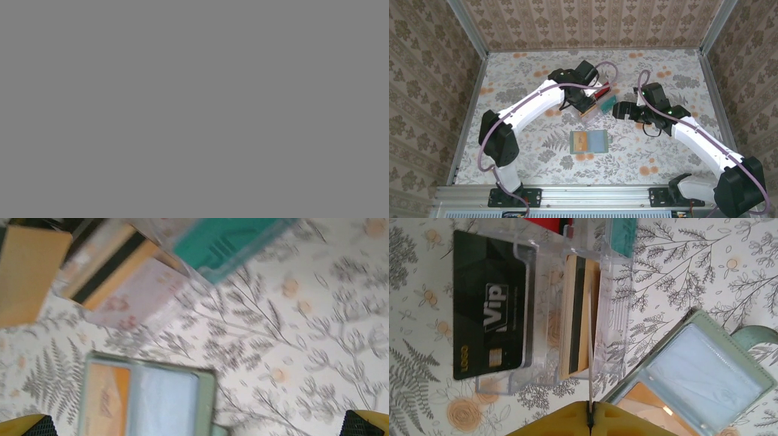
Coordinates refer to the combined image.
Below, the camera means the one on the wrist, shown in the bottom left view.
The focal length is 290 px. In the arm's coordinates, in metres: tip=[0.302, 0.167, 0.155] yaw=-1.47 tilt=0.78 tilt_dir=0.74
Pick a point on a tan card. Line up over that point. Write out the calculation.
Tan card: at (19, 277)
Where the gripper would land: (295, 388)
Offset right in the picture ≈ -0.128 m
Offset up in the picture ≈ 0.072 m
Picture right, in the arm's axes = (cos(yaw), sin(yaw)) = (cos(-1.47), sin(-1.47)) = (0.101, -0.995)
Picture up, in the arm's axes = (-sin(yaw), cos(yaw)) = (0.995, 0.101)
Move = offset right × picture right + offset up × picture up = -0.128 × (0.101, -0.995) + 0.072 × (0.995, 0.101) = (0.059, 0.135) m
Goal = tip + move = (0.302, 0.167) + (0.059, 0.135) = (0.361, 0.302) m
Distance to move = √(0.059² + 0.135²) = 0.147 m
Lined up to begin with (within 0.02 m)? 0.147 ≥ 0.02, so no
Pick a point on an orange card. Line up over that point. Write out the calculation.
Orange card: at (106, 408)
Where the gripper would land: (295, 388)
Offset right in the picture ≈ -0.183 m
Offset up in the picture ≈ -0.024 m
Picture right, in the arm's axes = (cos(yaw), sin(yaw)) = (cos(-1.47), sin(-1.47)) = (0.101, -0.995)
Picture up, in the arm's axes = (-sin(yaw), cos(yaw)) = (0.995, 0.101)
Move = offset right × picture right + offset up × picture up = -0.183 × (0.101, -0.995) + (-0.024) × (0.995, 0.101) = (-0.042, 0.180) m
Goal = tip + move = (0.302, 0.167) + (-0.042, 0.180) = (0.260, 0.347) m
Distance to move = √((-0.042)² + 0.180²) = 0.185 m
Lined up to begin with (within 0.02 m)? 0.185 ≥ 0.02, so no
